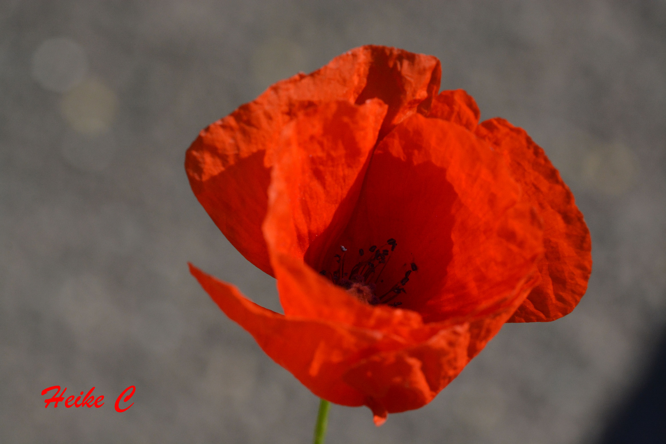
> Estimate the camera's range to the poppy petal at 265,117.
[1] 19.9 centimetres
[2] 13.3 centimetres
2
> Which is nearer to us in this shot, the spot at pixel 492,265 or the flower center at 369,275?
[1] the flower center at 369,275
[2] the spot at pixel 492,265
2
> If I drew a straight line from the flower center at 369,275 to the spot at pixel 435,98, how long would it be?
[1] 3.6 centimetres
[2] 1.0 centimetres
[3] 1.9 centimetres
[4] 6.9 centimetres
1
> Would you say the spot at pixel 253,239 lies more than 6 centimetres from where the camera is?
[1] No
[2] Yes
2
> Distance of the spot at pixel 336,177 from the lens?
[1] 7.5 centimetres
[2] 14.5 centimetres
2
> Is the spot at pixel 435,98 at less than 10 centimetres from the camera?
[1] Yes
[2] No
2
